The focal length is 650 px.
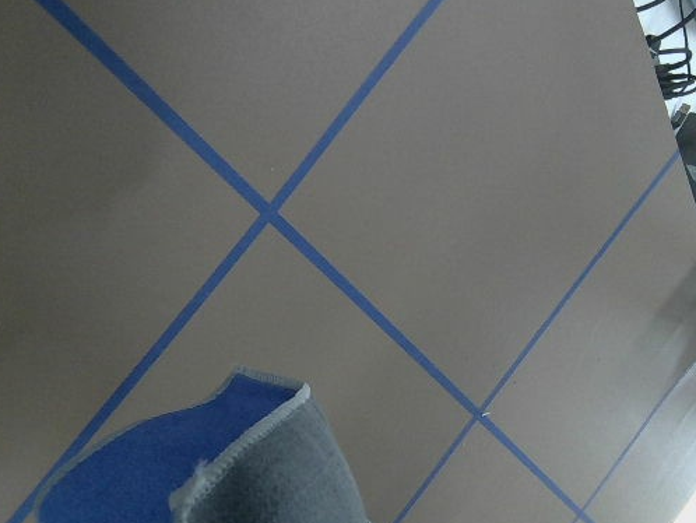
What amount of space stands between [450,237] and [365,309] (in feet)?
0.358

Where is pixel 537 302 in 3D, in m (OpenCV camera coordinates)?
(0.211, 0.046, 0.737)

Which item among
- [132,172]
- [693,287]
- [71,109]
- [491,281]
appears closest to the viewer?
[71,109]

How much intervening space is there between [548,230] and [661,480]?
28.43 inches

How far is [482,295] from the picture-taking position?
2.208ft

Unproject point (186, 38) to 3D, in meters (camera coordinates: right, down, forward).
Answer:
(-0.100, -0.138, 0.404)

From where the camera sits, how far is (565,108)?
0.651 metres

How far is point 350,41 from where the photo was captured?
1.563 ft

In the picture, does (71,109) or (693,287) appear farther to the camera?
(693,287)

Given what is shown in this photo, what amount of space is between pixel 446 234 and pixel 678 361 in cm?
62.1

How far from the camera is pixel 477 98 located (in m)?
0.574

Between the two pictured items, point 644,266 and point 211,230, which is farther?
point 644,266

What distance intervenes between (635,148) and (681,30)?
0.218 metres

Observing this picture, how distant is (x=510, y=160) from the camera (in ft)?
2.060

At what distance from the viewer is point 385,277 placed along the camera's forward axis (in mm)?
578

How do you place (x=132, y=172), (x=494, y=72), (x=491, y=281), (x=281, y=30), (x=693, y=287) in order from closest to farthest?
(x=132, y=172)
(x=281, y=30)
(x=494, y=72)
(x=491, y=281)
(x=693, y=287)

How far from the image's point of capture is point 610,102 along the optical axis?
2.267 feet

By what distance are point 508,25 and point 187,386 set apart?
1.308 ft

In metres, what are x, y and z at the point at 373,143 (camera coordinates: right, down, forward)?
(0.020, -0.093, 0.521)

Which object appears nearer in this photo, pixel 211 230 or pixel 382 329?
pixel 211 230

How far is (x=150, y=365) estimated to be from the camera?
0.463 metres

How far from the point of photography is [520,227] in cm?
67.2

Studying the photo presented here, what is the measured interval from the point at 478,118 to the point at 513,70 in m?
0.053
